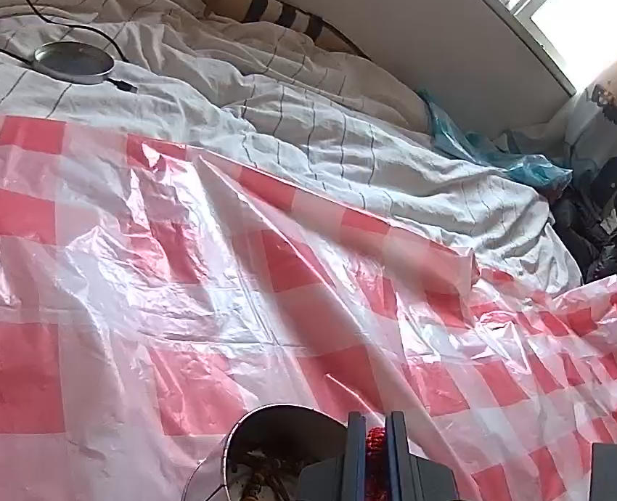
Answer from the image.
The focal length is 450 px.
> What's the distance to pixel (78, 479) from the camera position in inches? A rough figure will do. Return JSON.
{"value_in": 6}
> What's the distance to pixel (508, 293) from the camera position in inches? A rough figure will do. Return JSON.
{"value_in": 26}
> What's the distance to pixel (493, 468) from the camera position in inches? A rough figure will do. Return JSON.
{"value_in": 12}
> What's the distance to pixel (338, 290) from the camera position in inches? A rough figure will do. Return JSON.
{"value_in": 15}
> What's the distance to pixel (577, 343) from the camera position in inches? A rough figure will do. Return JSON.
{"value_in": 27}
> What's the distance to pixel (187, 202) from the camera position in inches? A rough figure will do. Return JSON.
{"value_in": 14}
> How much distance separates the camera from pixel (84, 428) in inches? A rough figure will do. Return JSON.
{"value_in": 7}
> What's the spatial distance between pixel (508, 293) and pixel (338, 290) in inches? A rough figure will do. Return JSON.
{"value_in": 16}
